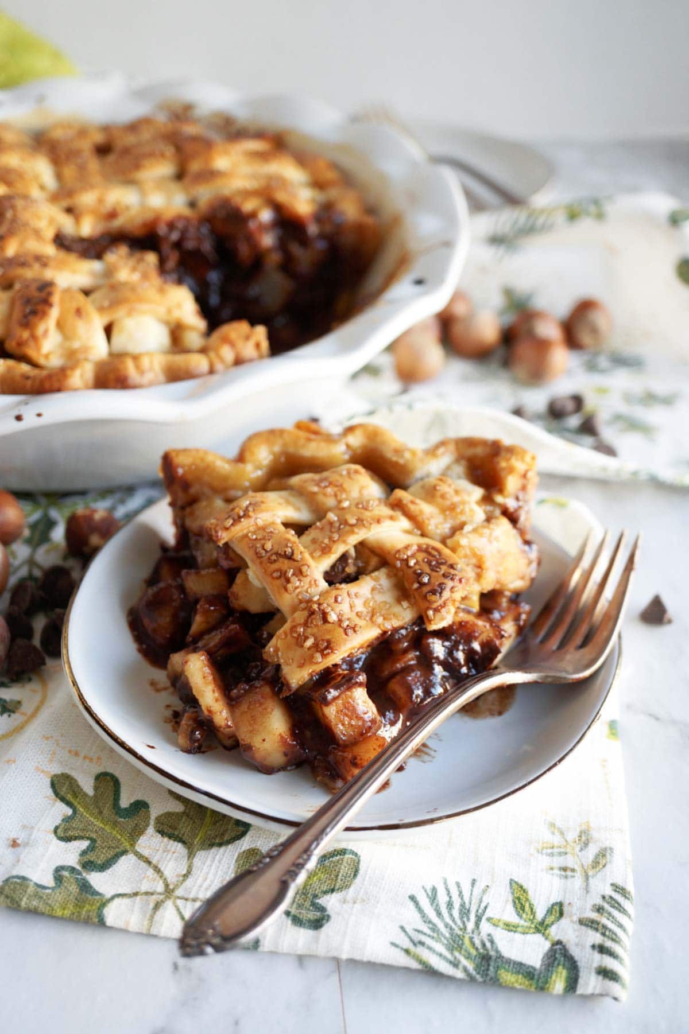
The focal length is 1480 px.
1. Estimate the distance that separates the spot at [687, 564] and the white plate seen at [295, 793].
A straight line from the spot at [687, 564] to the white plate seen at [295, 793] would be 20.4 cm long.
2. Distance of the white plate seen at [295, 793] from the lens?
The range from the camera to the white plate seen at [295, 793] is 41.1 cm.
3. Depth-wise, the spot at [86, 278] or the spot at [7, 676]: which comes first?
Between the spot at [7, 676] and the spot at [86, 278], the nearer to the camera turns out to be the spot at [7, 676].
4. Checking: how far is the spot at [7, 676] from the spot at [86, 278]?
Taking depth into account, the spot at [7, 676] and the spot at [86, 278] are 17.7 cm apart.
5. In this image, is the spot at [626, 856] over 21 cm away from the camera? (Y/N)
Y.
6. Checking: how far is the spot at [687, 564] from my camera right now?
The depth at the spot at [687, 564] is 54.7 cm.
